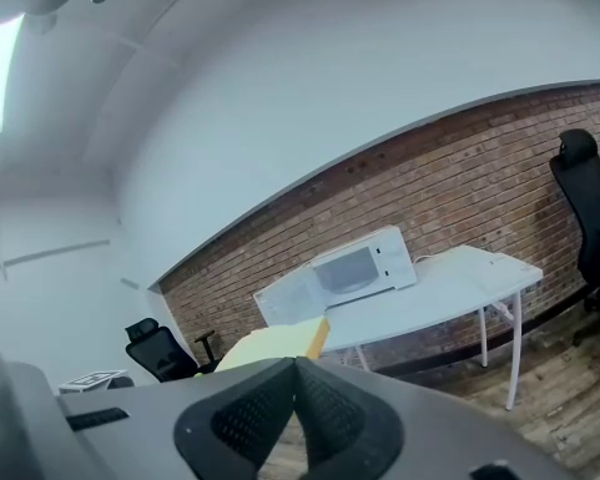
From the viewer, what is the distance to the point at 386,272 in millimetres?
747

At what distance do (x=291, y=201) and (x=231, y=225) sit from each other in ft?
1.428

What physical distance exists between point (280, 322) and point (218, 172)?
42.60 inches

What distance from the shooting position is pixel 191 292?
1692mm

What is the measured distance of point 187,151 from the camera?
1.309m

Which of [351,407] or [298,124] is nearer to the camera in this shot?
[351,407]

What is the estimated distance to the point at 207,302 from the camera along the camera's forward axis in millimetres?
1613

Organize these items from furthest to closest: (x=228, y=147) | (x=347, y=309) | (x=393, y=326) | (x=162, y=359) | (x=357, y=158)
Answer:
(x=162, y=359) → (x=228, y=147) → (x=357, y=158) → (x=347, y=309) → (x=393, y=326)

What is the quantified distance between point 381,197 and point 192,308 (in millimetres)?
1968

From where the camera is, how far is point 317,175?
1.118 metres

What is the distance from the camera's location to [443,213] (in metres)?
0.882

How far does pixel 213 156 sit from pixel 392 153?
1.121m

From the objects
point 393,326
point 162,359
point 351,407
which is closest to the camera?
point 351,407

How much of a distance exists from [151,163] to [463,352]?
2906 mm

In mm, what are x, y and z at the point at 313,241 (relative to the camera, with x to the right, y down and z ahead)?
(85, 7, 1169)

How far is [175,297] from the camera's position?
1828 millimetres

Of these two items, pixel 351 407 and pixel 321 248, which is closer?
pixel 351 407

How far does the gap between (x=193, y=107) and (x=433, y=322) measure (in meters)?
1.926

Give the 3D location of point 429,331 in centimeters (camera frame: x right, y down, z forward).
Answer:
(78.7, 52.5, 91.6)

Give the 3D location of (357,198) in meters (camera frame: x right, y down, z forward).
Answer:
(0.323, -0.238, 1.050)

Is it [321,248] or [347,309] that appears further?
[321,248]

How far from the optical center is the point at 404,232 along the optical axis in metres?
0.969

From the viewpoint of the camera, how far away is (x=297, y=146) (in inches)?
39.41
